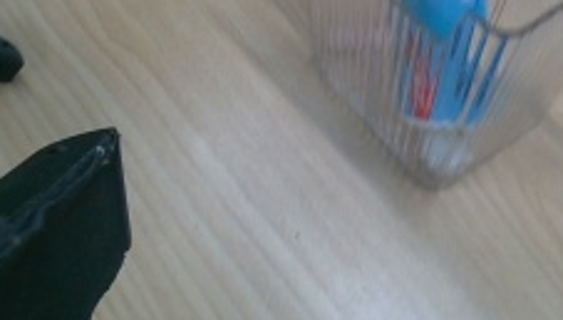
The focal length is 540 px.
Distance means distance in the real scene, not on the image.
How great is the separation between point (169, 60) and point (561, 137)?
20.0 cm

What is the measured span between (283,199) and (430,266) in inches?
2.68

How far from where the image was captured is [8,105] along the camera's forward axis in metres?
0.273

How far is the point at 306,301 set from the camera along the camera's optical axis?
217 millimetres

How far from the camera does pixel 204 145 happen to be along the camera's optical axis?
10.07 inches

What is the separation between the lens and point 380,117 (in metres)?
0.247

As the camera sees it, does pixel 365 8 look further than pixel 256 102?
No

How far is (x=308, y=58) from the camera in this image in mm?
281

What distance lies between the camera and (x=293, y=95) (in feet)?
0.881

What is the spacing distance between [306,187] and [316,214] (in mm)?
14

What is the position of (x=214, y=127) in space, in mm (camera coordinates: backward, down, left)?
(-260, -16, 31)

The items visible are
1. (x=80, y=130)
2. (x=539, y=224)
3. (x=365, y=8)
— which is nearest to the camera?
(x=365, y=8)

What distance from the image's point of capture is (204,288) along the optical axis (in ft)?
0.727

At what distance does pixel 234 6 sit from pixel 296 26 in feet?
0.126

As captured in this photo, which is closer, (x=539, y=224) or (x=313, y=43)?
(x=539, y=224)

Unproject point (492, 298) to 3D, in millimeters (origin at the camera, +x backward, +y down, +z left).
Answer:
(-213, 55, -84)

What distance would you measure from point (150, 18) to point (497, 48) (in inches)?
7.90

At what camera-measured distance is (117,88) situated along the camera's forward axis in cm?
27.5

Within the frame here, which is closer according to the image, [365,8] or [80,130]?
[365,8]

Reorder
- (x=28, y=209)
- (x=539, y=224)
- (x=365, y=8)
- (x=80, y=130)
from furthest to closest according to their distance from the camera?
(x=80, y=130), (x=539, y=224), (x=365, y=8), (x=28, y=209)

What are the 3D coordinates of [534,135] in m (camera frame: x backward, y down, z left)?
(-0.251, -0.012, -0.123)

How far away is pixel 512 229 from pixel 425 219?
0.037m

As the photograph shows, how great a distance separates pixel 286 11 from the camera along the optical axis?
29.9cm
